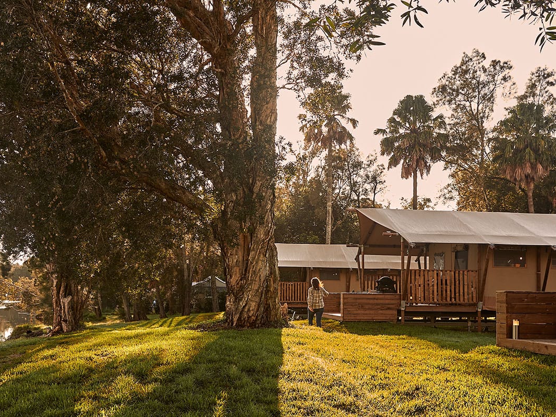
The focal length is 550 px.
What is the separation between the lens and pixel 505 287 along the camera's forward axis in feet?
56.4

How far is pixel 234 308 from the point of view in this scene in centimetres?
1292

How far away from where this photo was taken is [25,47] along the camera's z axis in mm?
9737

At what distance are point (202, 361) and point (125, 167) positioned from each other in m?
5.13

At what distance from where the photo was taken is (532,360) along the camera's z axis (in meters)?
7.78

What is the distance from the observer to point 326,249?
30284 mm

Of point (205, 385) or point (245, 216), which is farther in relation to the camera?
point (245, 216)

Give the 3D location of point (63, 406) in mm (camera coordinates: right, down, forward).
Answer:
(-2332, 2156, 6020)

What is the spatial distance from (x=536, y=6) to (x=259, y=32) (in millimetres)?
9169

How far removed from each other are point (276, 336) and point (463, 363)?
3.82m

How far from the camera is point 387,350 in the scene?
944 centimetres

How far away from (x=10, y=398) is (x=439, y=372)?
17.6ft

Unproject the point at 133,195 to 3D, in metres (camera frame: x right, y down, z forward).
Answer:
(-3.47, -0.31, 13.31)

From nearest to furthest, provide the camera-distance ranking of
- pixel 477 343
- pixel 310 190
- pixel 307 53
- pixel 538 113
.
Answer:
pixel 477 343 < pixel 307 53 < pixel 538 113 < pixel 310 190

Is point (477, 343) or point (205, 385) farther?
point (477, 343)

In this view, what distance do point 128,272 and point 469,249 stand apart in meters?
10.4

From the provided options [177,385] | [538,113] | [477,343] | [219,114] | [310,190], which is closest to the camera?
[177,385]

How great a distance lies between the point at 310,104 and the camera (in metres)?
16.5

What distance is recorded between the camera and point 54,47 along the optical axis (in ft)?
34.0

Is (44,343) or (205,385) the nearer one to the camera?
(205,385)

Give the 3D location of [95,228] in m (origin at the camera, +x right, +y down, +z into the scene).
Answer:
(-3.95, 0.43, 12.00)

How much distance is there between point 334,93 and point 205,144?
5392 mm

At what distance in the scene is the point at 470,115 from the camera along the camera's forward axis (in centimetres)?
3940
